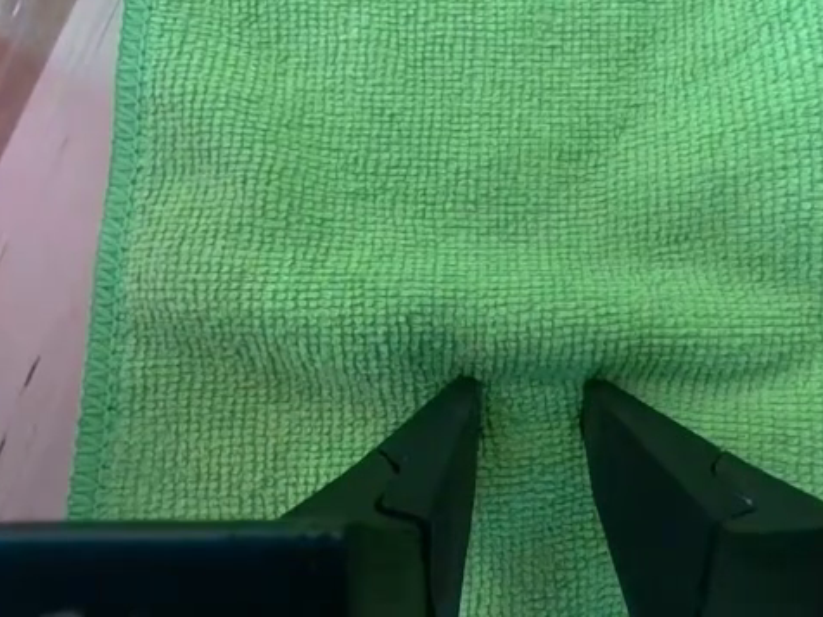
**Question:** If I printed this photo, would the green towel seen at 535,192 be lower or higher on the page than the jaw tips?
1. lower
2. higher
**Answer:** 2.

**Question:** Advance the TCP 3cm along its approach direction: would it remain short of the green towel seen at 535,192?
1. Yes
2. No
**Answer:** 2.

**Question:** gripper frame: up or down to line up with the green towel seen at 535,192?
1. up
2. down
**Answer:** 1.

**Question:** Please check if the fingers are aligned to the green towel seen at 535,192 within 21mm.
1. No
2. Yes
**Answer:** 1.

